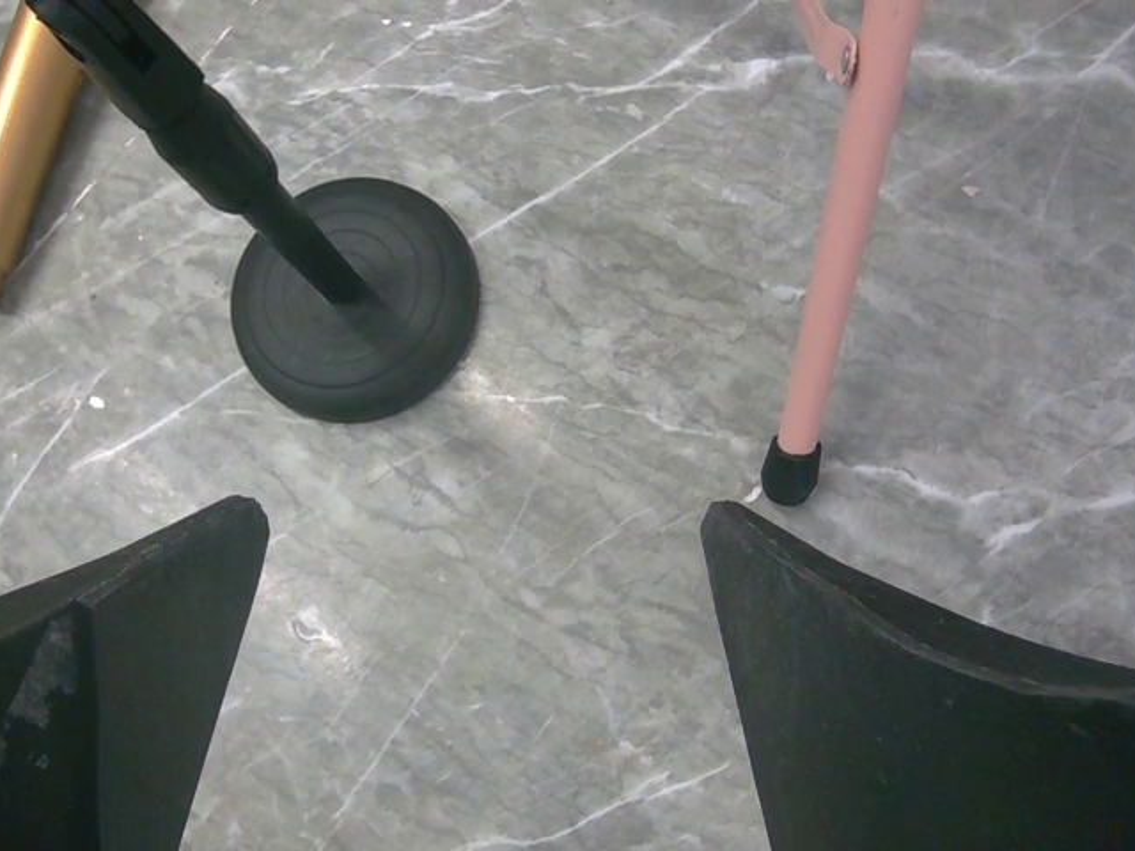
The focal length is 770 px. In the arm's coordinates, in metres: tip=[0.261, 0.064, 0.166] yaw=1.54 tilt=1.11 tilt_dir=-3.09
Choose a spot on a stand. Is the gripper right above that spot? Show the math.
Stand: pixel (353, 284)
Going straight down, the gripper lands at: (559, 563)
Error right in the image: about -0.080 m
Error up in the image: about 0.112 m
Image right, in the arm's axes = (cos(yaw), sin(yaw)) = (cos(1.54), sin(1.54)) = (0.031, 1.000)
Image up, in the arm's axes = (-sin(yaw), cos(yaw)) = (-1.000, 0.031)
Move = error right * image right + error up * image up = -0.080 * (0.031, 1.000) + 0.112 * (-1.000, 0.031) = (-0.114, -0.077) m
Goal = tip + move = (0.261, 0.064) + (-0.114, -0.077) = (0.147, -0.013) m
Length of the move = sqrt((-0.114)^2 + (-0.077)^2) = 0.138 m
Lined up (within 0.02 m)? 0.138 >= 0.02, so no
